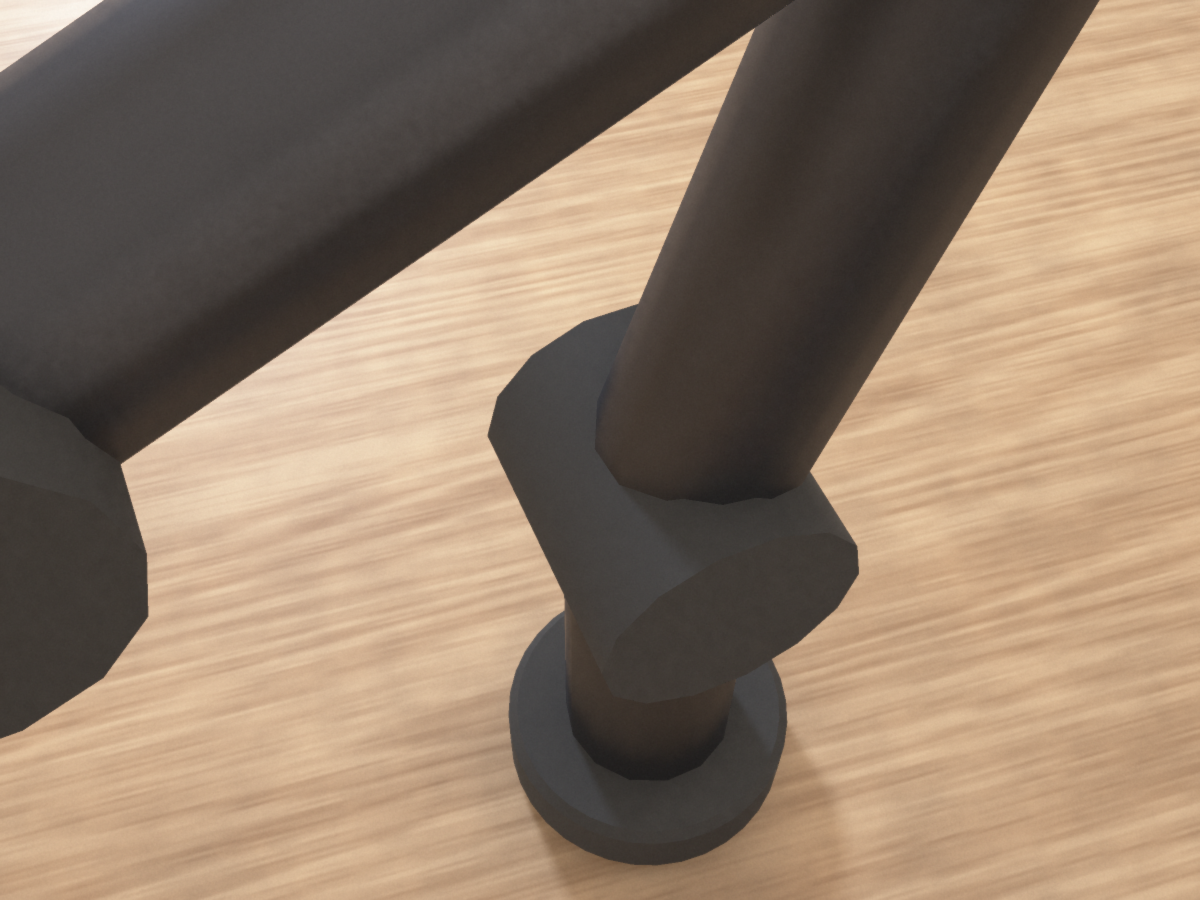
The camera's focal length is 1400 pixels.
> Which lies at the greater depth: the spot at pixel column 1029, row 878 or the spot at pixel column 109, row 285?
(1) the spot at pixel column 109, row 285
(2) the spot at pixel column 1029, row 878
2
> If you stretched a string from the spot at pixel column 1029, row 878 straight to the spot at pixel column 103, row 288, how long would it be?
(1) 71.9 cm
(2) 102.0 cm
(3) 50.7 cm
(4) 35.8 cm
3
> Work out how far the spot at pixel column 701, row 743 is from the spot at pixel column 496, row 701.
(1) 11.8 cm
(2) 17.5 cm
1
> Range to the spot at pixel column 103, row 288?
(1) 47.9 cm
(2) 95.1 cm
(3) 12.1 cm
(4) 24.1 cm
4
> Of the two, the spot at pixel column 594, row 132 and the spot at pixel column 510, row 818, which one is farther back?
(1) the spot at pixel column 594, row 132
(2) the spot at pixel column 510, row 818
2
